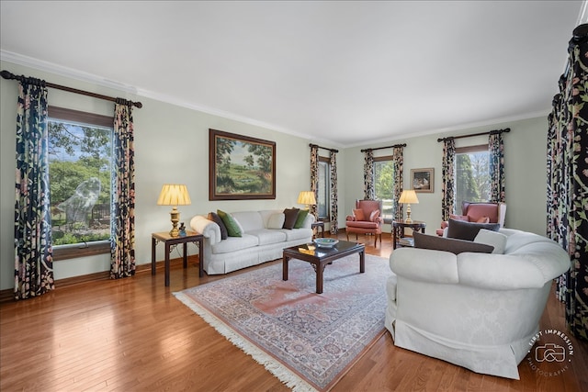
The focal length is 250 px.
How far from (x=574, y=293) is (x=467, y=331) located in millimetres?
1278

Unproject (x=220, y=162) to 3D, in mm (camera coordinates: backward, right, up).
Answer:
(-5133, -1484, 672)

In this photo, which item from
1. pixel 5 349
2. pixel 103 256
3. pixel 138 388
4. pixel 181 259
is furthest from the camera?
pixel 181 259

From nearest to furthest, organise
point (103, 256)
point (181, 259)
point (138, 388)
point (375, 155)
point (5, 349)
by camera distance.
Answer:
point (138, 388) → point (5, 349) → point (103, 256) → point (181, 259) → point (375, 155)

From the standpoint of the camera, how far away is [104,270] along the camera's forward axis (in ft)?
12.3

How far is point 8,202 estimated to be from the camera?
305cm

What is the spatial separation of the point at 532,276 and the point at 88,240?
5.07 m

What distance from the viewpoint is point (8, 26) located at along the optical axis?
2.51 m

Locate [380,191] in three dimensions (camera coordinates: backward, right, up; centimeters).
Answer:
(-770, 265, 14)

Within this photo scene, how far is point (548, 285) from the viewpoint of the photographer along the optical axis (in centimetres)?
193

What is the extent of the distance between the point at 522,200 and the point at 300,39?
5731 millimetres

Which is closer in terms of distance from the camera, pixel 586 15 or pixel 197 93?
pixel 586 15

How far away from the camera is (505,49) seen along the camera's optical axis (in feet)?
9.31

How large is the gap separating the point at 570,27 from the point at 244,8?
3119mm

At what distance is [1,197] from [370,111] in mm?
5633

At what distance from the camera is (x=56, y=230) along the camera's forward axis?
3.51 meters

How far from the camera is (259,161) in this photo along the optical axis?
19.1ft

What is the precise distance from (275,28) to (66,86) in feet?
9.94

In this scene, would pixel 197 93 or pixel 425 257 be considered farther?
pixel 197 93

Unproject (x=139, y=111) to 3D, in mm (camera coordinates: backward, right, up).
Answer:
(-4055, -2485, 1357)

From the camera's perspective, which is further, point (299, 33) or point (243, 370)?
point (299, 33)

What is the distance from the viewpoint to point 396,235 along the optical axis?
6.06 meters

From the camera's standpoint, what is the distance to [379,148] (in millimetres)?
7504
